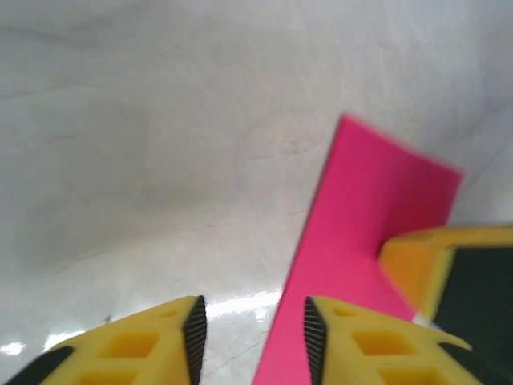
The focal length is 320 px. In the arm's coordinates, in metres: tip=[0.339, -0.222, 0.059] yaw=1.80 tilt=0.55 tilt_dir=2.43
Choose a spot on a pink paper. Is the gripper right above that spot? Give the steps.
Pink paper: at (380, 192)
Going straight down, the gripper lands at: (210, 267)
Gap right in the image ≈ 0.091 m
Gap up in the image ≈ 0.025 m
Image right, in the arm's axes = (cos(yaw), sin(yaw)) = (cos(1.80), sin(1.80)) = (-0.227, 0.974)
Image up, in the arm's axes = (-sin(yaw), cos(yaw)) = (-0.974, -0.227)
Move = gap right × image right + gap up × image up = 0.091 × (-0.227, 0.974) + 0.025 × (-0.974, -0.227) = (-0.045, 0.083) m
New position = tip + move = (0.339, -0.222) + (-0.045, 0.083) = (0.294, -0.139) m
Length of the move = √((-0.045)² + 0.083²) = 0.094 m
Lined up (within 0.02 m)? 0.094 ≥ 0.02, so no
